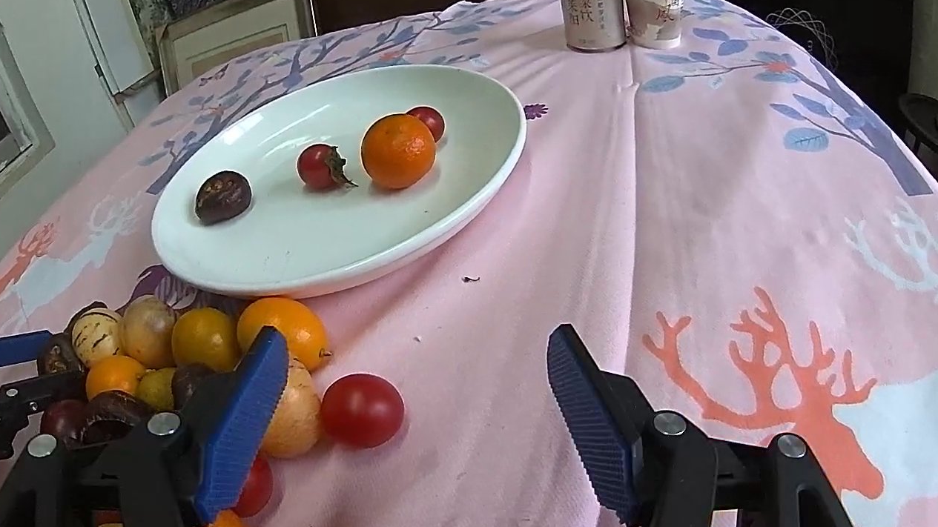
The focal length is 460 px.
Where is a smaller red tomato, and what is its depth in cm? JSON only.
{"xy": [361, 404], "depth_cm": 15.2}
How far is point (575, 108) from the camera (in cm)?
32.6
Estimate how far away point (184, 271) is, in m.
0.219
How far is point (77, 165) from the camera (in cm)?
116.0
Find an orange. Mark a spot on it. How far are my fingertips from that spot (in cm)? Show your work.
Where the fingertips would meet: at (423, 341), depth ≈ 12.9 cm
Orange: at (398, 150), depth ≈ 26.0 cm
Forward = object depth − fingertip depth = 26.0 − 12.9 = 13.1 cm
Right of the fingertips ≈ -1.3 cm
Down from the fingertips ≈ -7.4 cm
Total distance = √(forward² + right² + down²) = √(13.1² + (-1.3)² + (-7.4)²) = 15.1 cm
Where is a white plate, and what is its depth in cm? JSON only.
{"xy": [299, 243], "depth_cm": 26.4}
